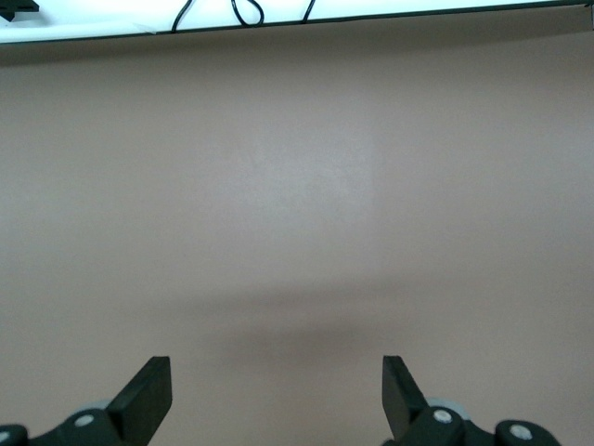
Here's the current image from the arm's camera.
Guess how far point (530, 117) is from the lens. Approximately 23.1 in.
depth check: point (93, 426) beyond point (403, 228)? No.
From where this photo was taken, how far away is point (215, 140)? Approximately 23.4 in.
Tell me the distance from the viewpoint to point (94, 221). Approximately 23.6 in.
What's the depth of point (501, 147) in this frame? Approximately 23.2 in.
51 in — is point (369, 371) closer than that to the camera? Yes.
